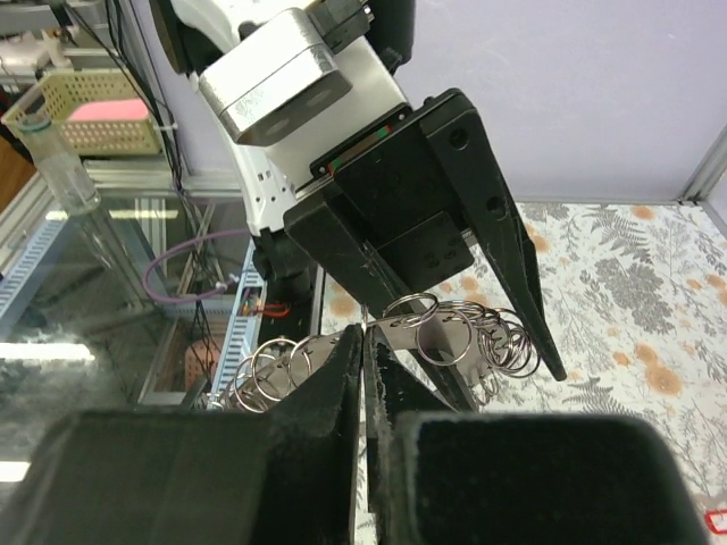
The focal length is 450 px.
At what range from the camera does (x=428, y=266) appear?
21.2 cm

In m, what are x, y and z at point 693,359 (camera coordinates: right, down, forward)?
(0.456, 0.114, 0.614)

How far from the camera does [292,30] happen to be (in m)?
0.134

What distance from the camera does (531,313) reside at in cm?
18.6

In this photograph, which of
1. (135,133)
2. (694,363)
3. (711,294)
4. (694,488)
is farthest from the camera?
(135,133)

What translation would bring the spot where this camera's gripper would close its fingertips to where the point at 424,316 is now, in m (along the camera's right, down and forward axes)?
(0.023, -0.003, 0.027)

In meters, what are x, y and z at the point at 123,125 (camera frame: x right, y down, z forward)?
(-0.485, -0.302, 0.874)

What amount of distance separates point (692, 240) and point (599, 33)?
0.390 metres

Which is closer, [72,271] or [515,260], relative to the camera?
[515,260]

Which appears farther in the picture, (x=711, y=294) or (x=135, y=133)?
(x=135, y=133)

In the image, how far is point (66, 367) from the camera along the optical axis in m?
0.593

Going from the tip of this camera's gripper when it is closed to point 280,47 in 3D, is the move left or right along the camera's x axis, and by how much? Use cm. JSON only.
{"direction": "left", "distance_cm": 2.6}

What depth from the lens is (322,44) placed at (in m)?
0.136

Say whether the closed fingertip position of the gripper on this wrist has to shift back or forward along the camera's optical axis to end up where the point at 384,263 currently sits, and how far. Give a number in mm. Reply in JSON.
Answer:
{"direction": "forward", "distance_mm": 41}

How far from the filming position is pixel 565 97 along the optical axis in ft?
2.467

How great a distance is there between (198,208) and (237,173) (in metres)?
0.345

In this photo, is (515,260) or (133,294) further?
(133,294)

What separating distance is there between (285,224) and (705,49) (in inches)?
32.62

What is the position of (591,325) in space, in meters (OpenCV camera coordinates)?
(0.329, 0.070, 0.650)

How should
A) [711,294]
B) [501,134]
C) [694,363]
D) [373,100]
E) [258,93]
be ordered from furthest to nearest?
[501,134], [711,294], [694,363], [373,100], [258,93]

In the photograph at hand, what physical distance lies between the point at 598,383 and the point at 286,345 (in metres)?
0.422

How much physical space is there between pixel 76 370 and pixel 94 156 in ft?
1.743

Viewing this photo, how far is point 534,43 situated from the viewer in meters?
0.688

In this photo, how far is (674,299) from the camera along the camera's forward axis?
68.5 cm

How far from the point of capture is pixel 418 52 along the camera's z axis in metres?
0.704

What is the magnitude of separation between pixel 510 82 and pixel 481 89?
0.159ft

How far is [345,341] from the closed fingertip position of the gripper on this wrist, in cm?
2.4
